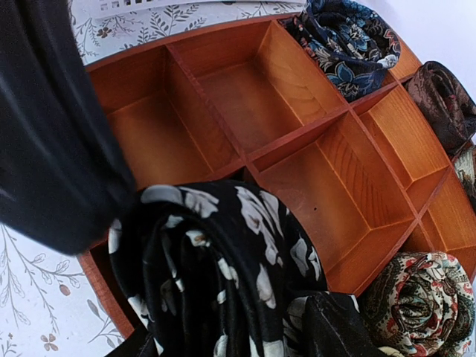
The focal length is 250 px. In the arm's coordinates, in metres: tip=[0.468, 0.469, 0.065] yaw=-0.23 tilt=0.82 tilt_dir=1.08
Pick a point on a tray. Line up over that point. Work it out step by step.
Tray: pixel (224, 100)
Going straight down, the gripper lands at: (242, 306)
Offset right in the picture ≈ 0.002 m
Offset up in the picture ≈ 0.131 m
Picture right, in the arm's axes = (cos(yaw), sin(yaw)) = (cos(-0.23), sin(-0.23)) = (0.974, -0.228)
Picture up, in the arm's axes = (-sin(yaw), cos(yaw)) = (0.228, 0.974)
Move = offset right × picture right + offset up × picture up = 0.002 × (0.974, -0.228) + 0.131 × (0.228, 0.974) = (0.032, 0.127) m
Target = tip + move = (0.468, 0.469) + (0.032, 0.127) = (0.500, 0.596) m
Length of the move = √(0.032² + 0.127²) = 0.131 m
Lined up already (within 0.02 m)? 0.131 ≥ 0.02, so no
